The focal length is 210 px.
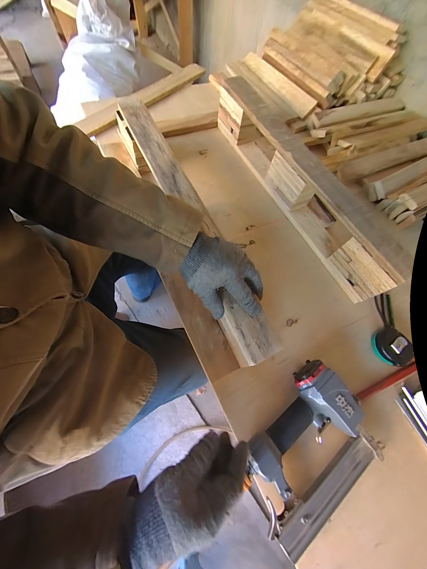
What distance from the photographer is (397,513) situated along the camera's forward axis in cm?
33.2

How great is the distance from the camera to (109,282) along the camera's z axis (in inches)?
19.25

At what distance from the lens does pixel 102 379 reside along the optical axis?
363 mm

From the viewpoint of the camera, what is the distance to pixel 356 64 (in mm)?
704

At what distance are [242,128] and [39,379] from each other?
70.7 cm

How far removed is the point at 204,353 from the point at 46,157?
35.1 cm

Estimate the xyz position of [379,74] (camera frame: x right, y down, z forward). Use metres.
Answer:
(0.539, -0.680, 0.692)

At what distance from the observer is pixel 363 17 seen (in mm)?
688

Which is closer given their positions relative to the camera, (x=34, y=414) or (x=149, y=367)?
(x=34, y=414)

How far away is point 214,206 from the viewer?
0.546 metres

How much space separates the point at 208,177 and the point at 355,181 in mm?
423

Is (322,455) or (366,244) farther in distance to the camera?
(366,244)

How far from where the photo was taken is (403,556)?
31.5cm

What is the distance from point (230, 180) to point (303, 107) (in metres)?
0.410

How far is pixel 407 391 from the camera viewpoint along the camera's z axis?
395 mm

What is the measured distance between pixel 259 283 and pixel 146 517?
0.303m

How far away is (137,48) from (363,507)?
7.108 ft

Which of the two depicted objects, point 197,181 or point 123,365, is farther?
point 197,181

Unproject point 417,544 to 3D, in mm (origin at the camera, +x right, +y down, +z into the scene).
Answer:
(305, 390, 320)

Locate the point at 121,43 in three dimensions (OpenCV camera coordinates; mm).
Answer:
(-530, -1390, 1232)

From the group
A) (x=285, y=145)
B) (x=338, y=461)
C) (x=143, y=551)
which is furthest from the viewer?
(x=285, y=145)

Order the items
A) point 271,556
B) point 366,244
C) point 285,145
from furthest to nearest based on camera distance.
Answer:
point 271,556 > point 285,145 > point 366,244

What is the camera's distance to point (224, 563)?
0.707 meters
